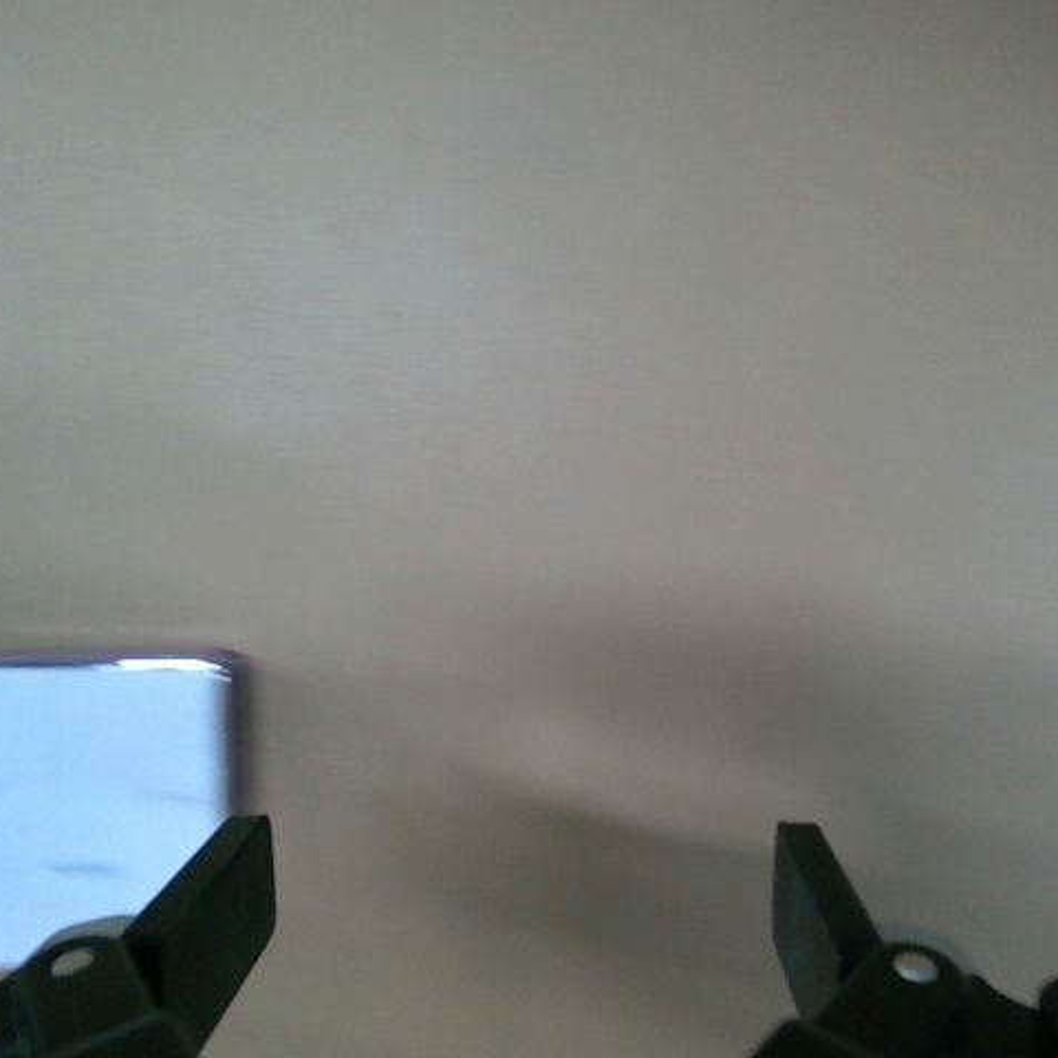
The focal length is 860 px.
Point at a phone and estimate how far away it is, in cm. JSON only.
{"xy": [91, 765], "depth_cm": 23.2}
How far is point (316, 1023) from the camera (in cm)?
24.7
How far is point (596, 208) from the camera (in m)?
0.232
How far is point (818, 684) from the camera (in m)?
0.238
